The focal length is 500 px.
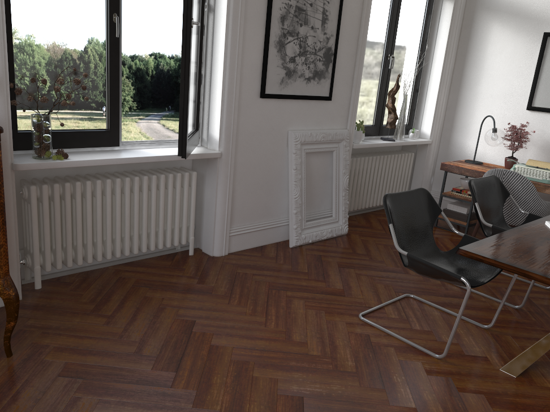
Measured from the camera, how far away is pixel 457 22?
5.92m

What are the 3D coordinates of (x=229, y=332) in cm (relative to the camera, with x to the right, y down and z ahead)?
(-28, 78, 308)

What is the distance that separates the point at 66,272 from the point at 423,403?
2.66m

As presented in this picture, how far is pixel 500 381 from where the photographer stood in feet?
9.28

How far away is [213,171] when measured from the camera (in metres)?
4.10

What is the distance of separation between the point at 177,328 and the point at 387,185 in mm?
3721

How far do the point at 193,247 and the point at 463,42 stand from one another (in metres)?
4.16

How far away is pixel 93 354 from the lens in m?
2.72

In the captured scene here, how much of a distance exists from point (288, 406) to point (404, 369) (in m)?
0.79

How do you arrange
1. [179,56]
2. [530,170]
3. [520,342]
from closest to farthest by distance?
[520,342] → [530,170] → [179,56]

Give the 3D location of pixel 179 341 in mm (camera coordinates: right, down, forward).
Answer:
(-560, 797, 2922)

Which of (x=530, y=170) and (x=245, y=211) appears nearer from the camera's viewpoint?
(x=245, y=211)

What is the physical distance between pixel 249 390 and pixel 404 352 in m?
1.05

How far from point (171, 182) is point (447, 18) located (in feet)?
13.0

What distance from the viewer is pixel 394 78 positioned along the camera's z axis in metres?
5.88

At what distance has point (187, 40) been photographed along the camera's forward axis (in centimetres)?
325

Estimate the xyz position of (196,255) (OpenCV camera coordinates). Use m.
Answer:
(-0.67, 0.42, 4.25)

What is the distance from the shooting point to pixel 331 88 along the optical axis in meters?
4.71

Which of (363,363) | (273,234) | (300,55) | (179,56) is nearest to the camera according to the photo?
(363,363)

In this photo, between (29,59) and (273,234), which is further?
(273,234)

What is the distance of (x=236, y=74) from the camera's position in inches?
154

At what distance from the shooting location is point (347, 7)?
4621mm
